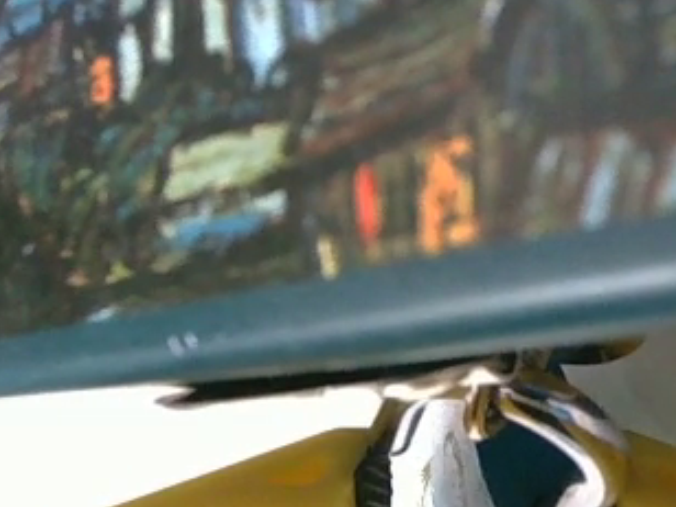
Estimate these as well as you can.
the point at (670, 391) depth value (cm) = 10.0
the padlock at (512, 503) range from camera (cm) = 8.3
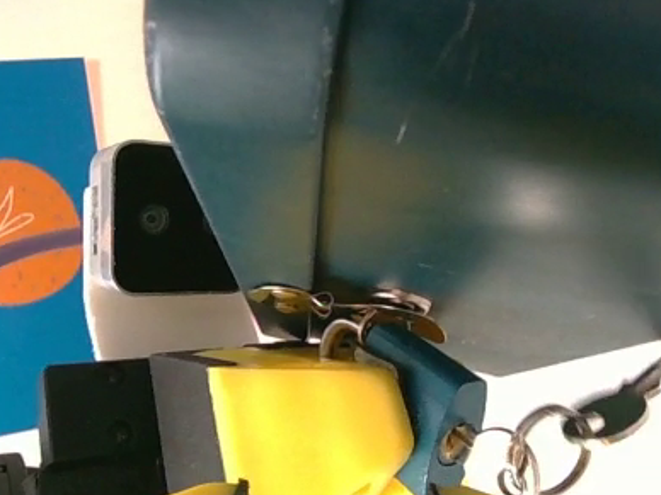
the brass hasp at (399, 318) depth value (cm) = 12.5
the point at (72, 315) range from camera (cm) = 76.5
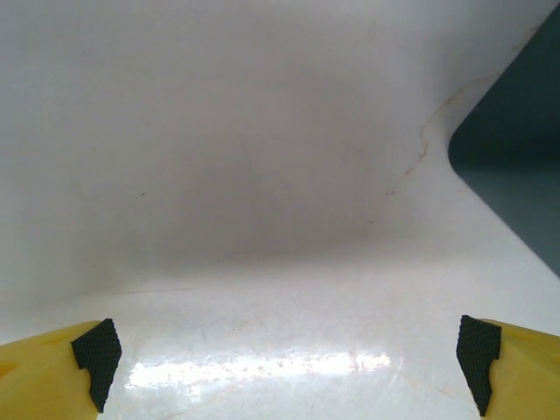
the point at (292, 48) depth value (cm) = 11.1
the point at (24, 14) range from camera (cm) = 9.6
